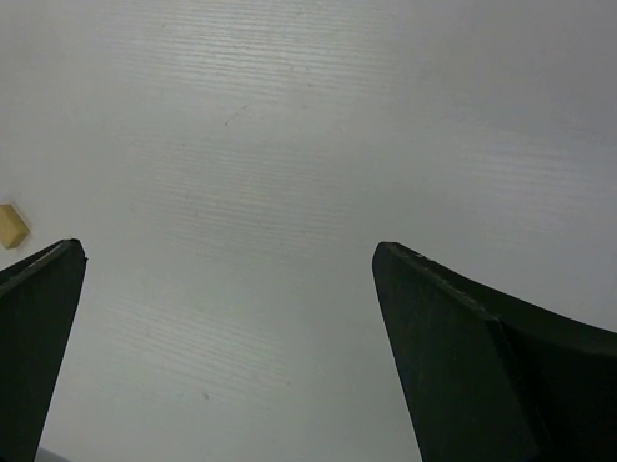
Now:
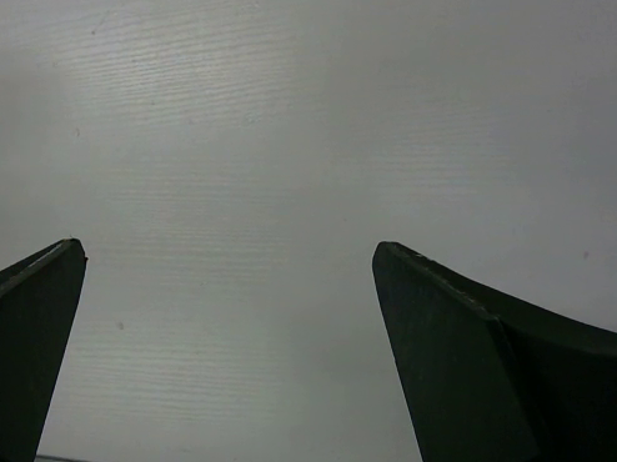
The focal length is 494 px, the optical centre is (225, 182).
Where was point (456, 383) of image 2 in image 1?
on the gripper
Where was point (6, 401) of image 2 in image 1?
on the gripper
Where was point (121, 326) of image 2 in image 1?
[207, 397]
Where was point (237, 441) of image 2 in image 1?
out of view
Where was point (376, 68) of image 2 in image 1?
[501, 230]
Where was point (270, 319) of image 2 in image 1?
[346, 431]
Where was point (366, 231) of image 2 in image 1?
hidden
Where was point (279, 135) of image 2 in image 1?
hidden
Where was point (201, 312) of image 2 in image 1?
[283, 407]
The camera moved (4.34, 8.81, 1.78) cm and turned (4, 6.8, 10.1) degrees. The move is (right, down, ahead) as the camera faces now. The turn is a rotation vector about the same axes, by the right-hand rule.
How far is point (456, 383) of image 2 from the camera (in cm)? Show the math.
In image 1: it moves with the camera, so can't triangulate
Depth by eye ≈ 9.4 cm
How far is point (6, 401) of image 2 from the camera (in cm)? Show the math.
In image 1: it moves with the camera, so can't triangulate
Depth by eye ≈ 10.1 cm
